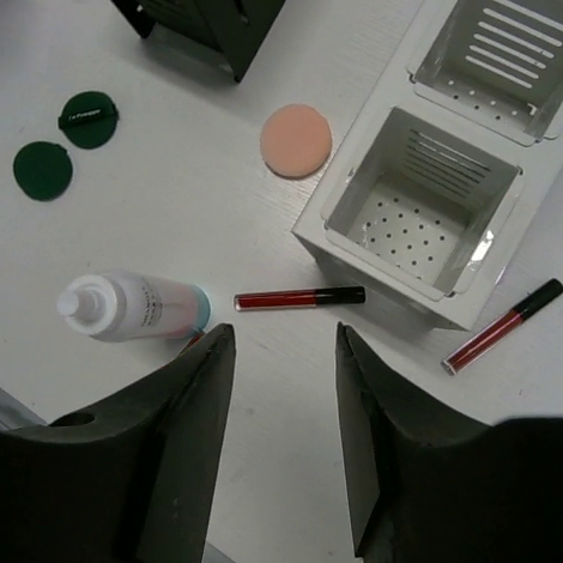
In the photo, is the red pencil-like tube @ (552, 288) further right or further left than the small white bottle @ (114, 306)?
Right
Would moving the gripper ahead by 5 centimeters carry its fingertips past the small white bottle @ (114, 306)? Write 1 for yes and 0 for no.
0
